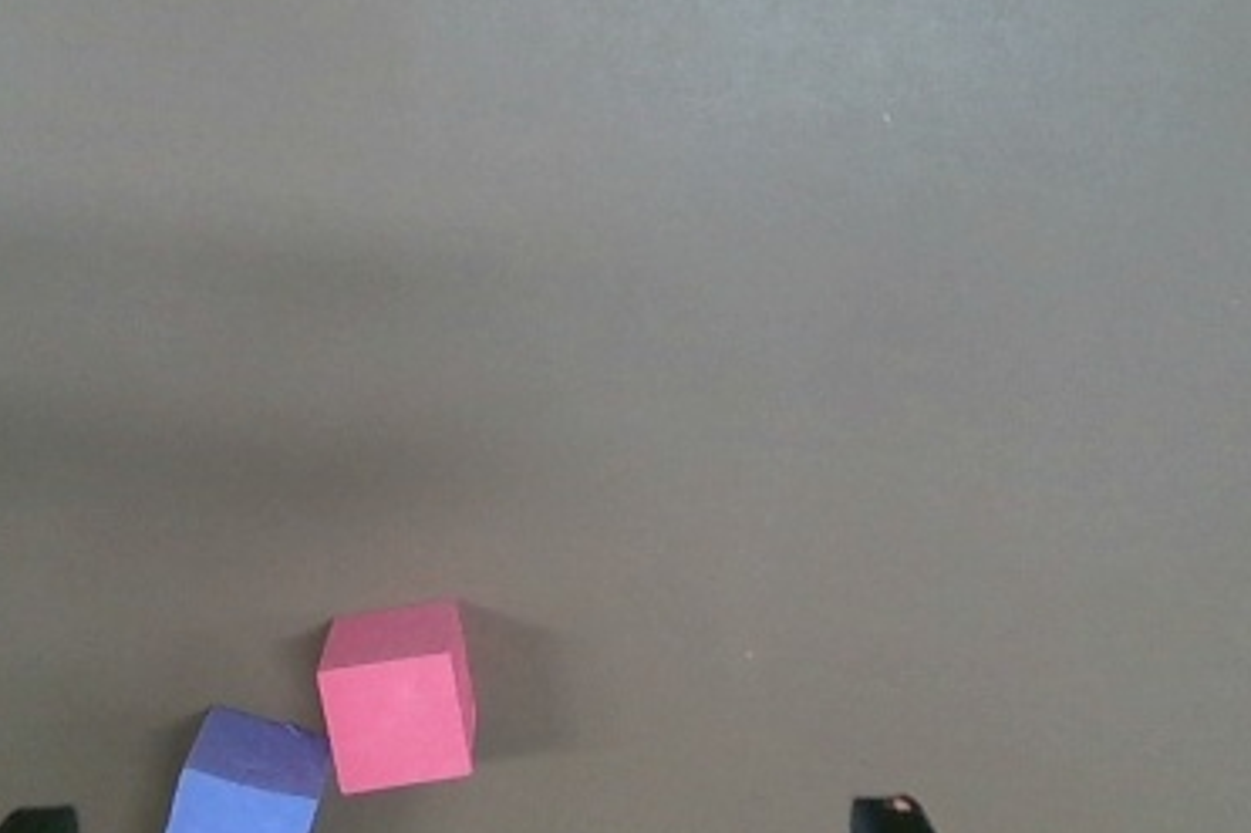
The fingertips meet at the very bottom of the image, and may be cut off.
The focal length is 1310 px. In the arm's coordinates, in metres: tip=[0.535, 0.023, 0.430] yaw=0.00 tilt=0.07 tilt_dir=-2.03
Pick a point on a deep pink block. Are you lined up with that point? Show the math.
Deep pink block: at (396, 689)
Going straight down, the gripper lands at: (552, 305)
Gap right in the image ~ -0.068 m
Gap up in the image ~ -0.158 m
Image right, in the arm's axes = (cos(yaw), sin(yaw)) = (cos(0.00), sin(0.00)) = (1.000, 0.000)
Image up, in the arm's axes = (-sin(yaw), cos(yaw)) = (0.000, 1.000)
Move = gap right * image right + gap up * image up = -0.068 * (1.000, 0.000) + (-0.158) * (0.000, 1.000) = (-0.068, -0.158) m
Target = tip + move = (0.535, 0.023) + (-0.068, -0.158) = (0.467, -0.135) m
Length of the move = sqrt((-0.068)**2 + (-0.158)**2) = 0.172 m
Lined up (within 0.02 m)? 0.172 >= 0.02, so no
